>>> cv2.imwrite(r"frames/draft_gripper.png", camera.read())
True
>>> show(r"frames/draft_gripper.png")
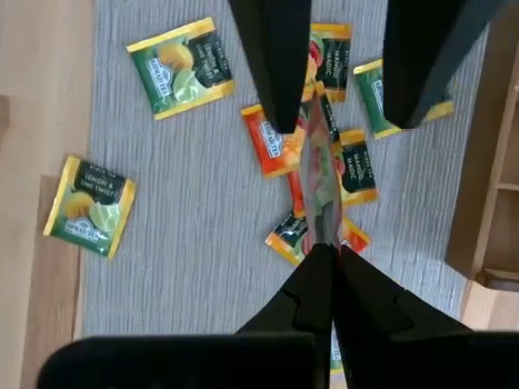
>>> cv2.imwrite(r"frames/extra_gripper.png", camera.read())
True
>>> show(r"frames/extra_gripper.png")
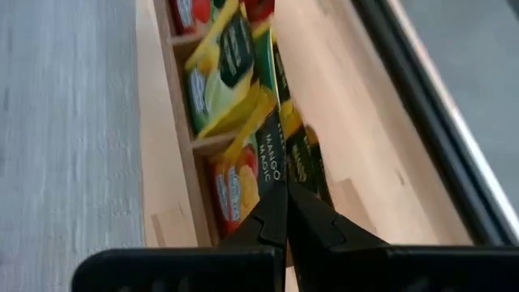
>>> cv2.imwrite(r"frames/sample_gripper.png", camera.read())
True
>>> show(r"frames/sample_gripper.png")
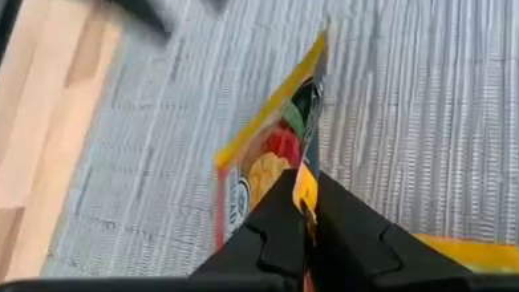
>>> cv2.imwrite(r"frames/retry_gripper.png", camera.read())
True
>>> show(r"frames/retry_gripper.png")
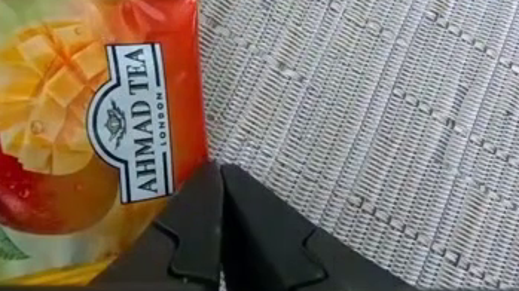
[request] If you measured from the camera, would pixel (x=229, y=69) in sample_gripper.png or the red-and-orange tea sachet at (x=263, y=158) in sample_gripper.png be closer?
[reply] The red-and-orange tea sachet at (x=263, y=158) in sample_gripper.png.
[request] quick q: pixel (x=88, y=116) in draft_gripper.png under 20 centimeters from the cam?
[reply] Nope.
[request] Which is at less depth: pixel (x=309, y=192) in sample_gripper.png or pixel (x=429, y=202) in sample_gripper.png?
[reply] Pixel (x=309, y=192) in sample_gripper.png.
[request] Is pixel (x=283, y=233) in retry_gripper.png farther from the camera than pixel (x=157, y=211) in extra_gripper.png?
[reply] Nope.
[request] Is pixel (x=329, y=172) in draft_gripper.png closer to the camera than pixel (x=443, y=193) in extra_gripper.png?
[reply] Yep.
